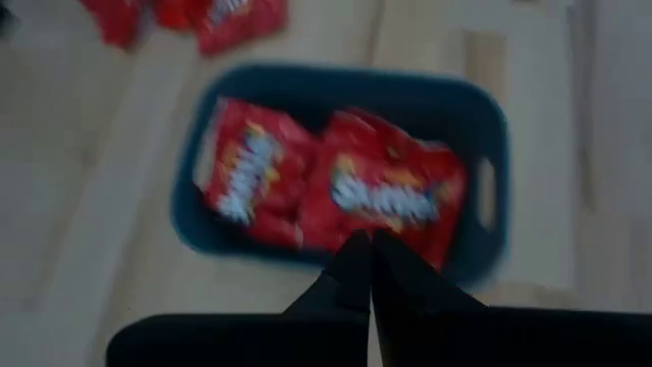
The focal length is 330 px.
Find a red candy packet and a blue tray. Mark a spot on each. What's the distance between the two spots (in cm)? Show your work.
Red candy packet: at (266, 146), depth: about 17.2 cm
Blue tray: at (442, 110), depth: about 17.5 cm
Gap across the image: about 9.5 cm
Depth gap = 17.5 - 17.2 = 0.3 cm
Total distance = sqrt(gap across the image^2 + depth gap^2) = sqrt(9.5^2 + 0.3^2) = 9.5 cm
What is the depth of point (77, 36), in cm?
27.0
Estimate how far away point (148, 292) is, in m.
0.203
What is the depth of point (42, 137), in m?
0.244
